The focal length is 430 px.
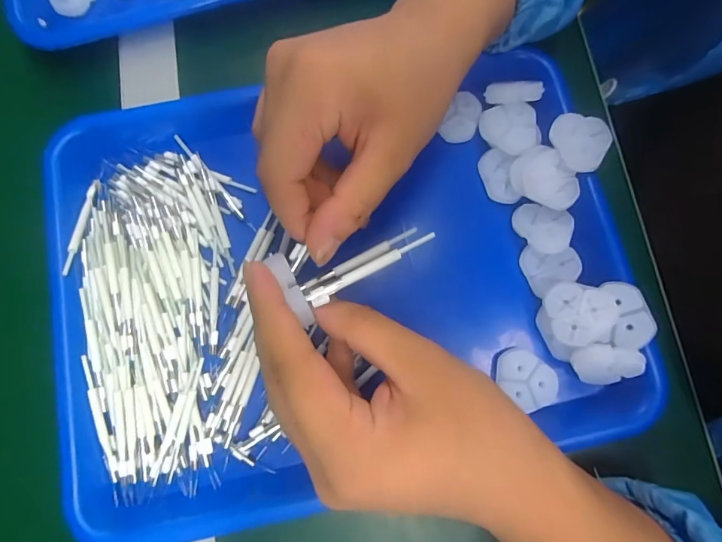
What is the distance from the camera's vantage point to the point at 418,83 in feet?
0.655

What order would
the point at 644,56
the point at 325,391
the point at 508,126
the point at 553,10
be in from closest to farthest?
1. the point at 325,391
2. the point at 553,10
3. the point at 508,126
4. the point at 644,56

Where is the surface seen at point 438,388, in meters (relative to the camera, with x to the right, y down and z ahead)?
(0.031, 0.048, 0.182)

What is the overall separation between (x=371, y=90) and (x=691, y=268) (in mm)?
263

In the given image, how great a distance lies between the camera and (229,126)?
0.280m

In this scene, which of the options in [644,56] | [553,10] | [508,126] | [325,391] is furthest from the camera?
[644,56]

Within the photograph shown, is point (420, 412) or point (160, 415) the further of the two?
point (160, 415)

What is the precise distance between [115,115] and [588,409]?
33.5 centimetres

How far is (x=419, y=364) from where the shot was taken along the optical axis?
18.6 centimetres

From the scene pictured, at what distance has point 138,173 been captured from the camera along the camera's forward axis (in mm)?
272

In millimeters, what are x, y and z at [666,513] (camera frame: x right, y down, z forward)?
(146, 115, 217)

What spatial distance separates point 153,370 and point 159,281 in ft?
0.168

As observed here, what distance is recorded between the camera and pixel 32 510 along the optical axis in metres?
0.745

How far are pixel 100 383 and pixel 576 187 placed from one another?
303mm

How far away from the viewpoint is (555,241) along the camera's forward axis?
0.887 ft

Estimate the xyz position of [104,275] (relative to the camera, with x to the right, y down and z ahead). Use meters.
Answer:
(-0.146, 0.002, 0.243)

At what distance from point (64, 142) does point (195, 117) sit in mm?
78

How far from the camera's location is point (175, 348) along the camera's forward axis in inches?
9.93

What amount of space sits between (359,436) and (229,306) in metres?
0.133

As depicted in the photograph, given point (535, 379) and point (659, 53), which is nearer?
point (535, 379)

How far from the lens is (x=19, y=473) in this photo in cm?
72.9

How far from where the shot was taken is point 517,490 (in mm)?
176

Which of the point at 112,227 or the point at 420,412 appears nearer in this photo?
the point at 420,412
